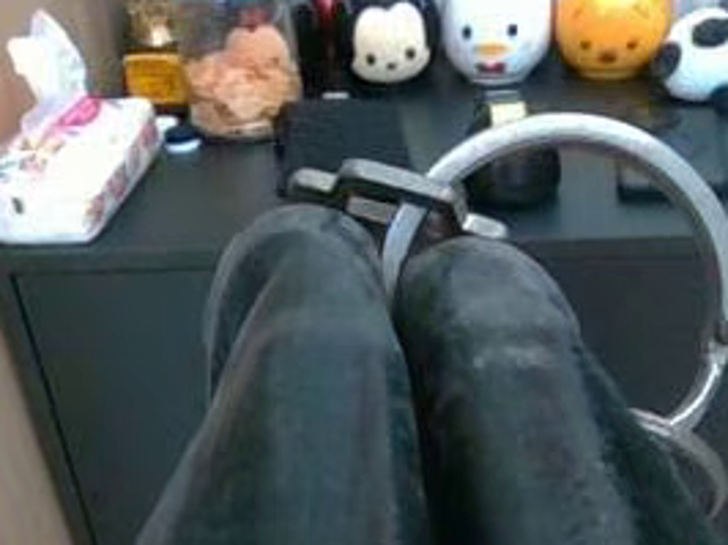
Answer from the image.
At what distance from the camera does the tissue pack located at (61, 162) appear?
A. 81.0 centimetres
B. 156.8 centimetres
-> A.
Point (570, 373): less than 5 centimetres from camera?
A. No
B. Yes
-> A.
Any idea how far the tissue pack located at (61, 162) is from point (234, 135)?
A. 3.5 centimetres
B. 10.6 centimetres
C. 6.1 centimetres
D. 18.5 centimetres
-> D.
